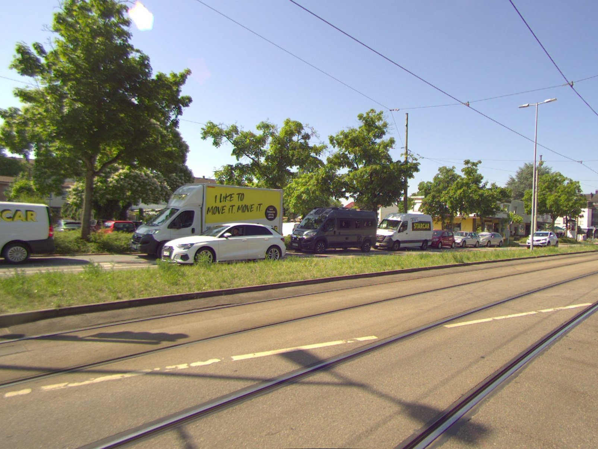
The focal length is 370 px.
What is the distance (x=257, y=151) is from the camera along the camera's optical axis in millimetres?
21272

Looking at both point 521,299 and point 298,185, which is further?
point 298,185

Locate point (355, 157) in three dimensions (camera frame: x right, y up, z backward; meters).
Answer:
(4.26, 4.82, -27.40)

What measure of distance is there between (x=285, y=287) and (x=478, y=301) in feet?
13.4

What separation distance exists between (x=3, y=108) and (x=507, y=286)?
17684mm

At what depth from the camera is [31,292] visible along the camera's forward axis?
6.34 meters

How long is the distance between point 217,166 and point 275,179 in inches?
147

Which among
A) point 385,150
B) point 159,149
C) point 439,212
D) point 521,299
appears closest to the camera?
point 521,299

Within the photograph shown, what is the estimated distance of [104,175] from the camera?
109 ft

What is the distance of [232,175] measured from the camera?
2160cm

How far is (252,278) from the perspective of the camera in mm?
8320

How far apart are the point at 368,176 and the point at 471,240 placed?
13359 mm

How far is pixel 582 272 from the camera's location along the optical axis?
12.3 meters

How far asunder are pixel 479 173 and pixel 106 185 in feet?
130

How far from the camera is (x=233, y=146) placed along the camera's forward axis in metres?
21.3

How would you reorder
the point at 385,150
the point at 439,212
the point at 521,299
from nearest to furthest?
1. the point at 521,299
2. the point at 385,150
3. the point at 439,212

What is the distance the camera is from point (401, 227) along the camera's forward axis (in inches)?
1002

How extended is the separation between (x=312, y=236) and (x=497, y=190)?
33930 millimetres

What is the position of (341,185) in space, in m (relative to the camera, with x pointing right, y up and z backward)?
(3.46, 3.06, -29.94)

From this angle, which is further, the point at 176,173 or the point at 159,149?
the point at 176,173

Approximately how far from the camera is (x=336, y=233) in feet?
69.9

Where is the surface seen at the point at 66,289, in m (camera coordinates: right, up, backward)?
(-3.81, -1.04, -6.36)

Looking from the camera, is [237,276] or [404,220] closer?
[237,276]
